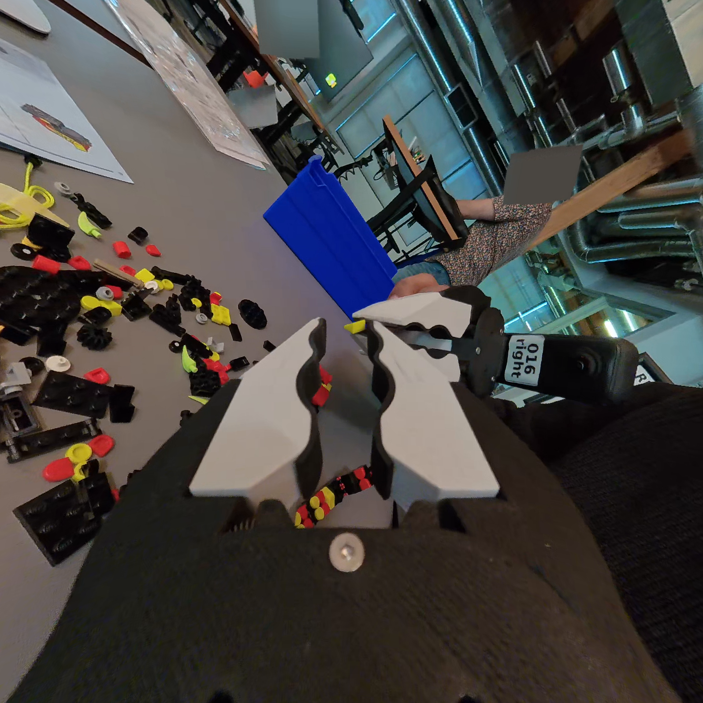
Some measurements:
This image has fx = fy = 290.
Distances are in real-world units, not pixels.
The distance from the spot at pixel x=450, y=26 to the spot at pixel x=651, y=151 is 3.51m.
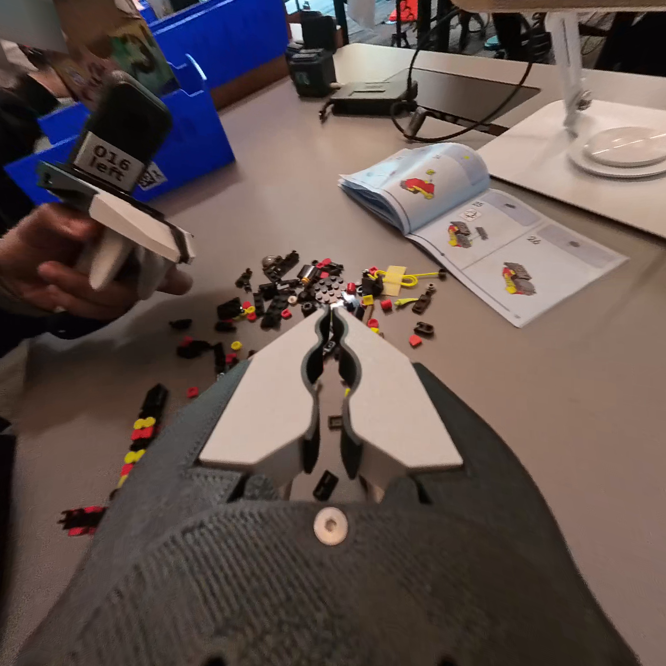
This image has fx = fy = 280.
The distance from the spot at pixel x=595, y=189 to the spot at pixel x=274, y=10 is 0.72m.
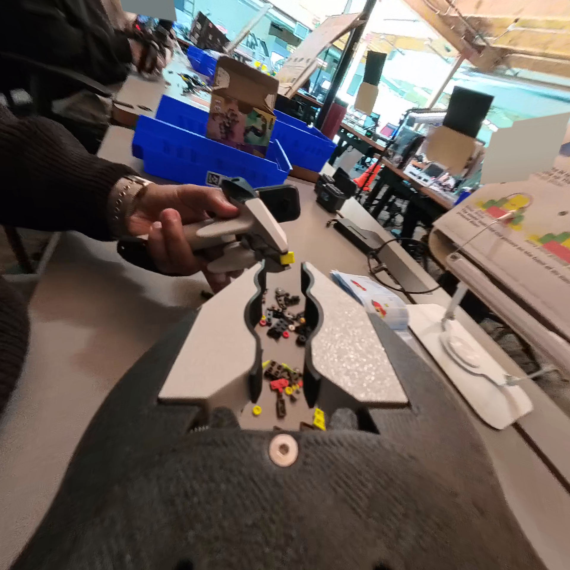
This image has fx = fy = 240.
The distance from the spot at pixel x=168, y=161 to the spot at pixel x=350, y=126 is 2.59m.
